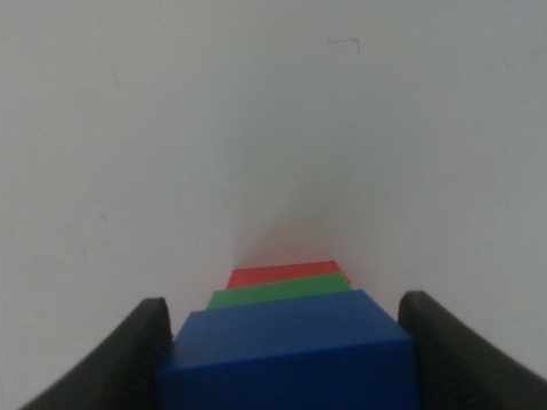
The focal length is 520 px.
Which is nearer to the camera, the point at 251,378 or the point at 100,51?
the point at 251,378

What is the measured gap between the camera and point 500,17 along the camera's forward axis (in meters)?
0.251

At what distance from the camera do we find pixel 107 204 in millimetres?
241

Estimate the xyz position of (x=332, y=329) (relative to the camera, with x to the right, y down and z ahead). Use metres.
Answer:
(0.015, 0.031, 0.128)

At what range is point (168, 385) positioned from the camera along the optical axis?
0.352 feet

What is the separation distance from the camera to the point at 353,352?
111 millimetres

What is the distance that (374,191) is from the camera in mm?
250

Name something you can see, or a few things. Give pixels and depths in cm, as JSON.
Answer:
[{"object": "blue cube", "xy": [286, 359], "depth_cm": 10.9}]

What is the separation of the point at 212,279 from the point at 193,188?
1.74 inches

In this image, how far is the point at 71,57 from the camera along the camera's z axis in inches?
9.41

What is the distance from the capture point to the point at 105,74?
9.45 inches

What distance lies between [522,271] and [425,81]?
10.4 cm

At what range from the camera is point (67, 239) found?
0.241 meters

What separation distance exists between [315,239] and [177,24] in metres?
0.120

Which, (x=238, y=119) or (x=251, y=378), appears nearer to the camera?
(x=251, y=378)

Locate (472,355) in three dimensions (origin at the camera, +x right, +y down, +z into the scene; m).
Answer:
(0.033, 0.025, 0.086)

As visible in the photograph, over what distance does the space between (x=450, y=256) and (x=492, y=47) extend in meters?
0.104
